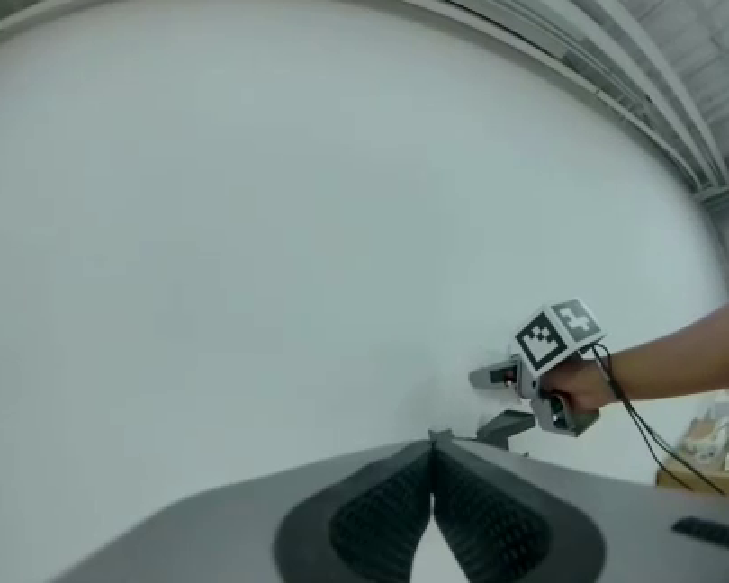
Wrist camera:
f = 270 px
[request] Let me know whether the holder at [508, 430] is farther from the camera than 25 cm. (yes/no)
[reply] Yes
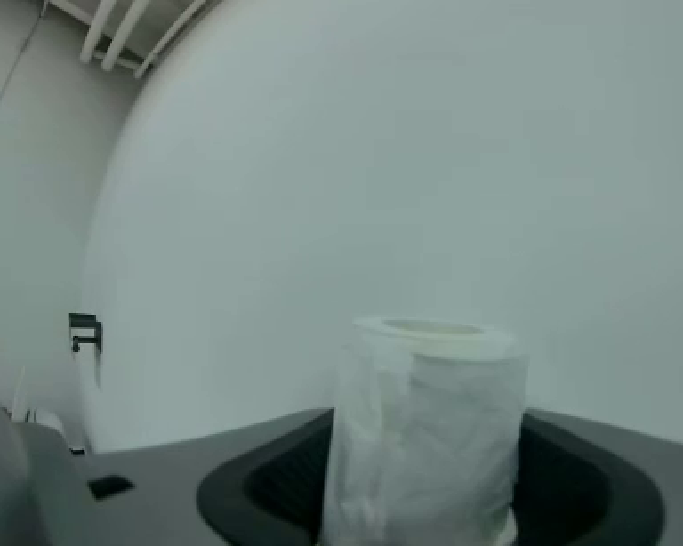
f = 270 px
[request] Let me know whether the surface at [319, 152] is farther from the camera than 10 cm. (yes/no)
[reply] Yes
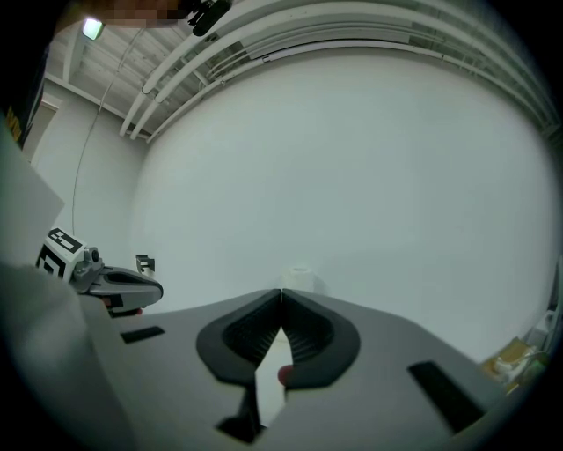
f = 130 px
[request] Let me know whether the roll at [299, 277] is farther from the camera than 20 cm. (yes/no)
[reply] Yes
